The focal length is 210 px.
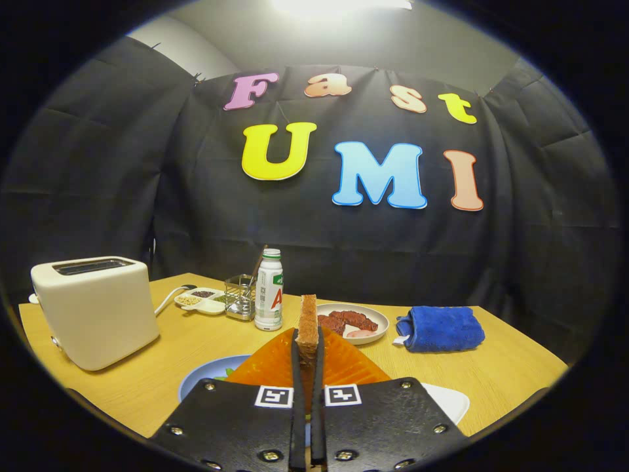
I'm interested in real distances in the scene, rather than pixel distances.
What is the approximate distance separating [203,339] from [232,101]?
123.6 centimetres

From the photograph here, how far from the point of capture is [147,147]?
0.727 m

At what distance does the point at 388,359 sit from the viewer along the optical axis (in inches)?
12.18

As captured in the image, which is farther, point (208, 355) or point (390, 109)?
point (390, 109)

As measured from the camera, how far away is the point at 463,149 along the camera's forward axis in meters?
0.721

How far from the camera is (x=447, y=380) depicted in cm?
21.6

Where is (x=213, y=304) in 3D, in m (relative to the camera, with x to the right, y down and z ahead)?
(-0.251, 0.195, 0.470)

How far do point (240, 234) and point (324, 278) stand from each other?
378 millimetres

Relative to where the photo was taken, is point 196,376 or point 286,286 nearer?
point 196,376

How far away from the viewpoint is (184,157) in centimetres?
84.8

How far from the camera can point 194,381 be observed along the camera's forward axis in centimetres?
16.3

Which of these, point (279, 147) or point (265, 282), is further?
point (279, 147)

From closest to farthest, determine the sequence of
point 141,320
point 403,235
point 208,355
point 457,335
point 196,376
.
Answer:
point 196,376 → point 141,320 → point 208,355 → point 457,335 → point 403,235

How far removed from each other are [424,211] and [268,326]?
689 millimetres

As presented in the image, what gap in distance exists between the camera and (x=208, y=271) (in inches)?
32.34

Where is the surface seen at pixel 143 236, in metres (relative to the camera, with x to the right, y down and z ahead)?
(-0.827, -0.008, 0.805)

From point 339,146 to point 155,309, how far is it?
0.885 metres

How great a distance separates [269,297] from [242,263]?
43.5 cm

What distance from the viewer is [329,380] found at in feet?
0.246

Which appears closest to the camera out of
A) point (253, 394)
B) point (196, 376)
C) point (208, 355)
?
point (253, 394)

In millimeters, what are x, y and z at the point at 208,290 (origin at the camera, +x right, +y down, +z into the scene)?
(-319, 186, 570)

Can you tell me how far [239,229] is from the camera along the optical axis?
81.3 centimetres

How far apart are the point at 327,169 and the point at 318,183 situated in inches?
3.04
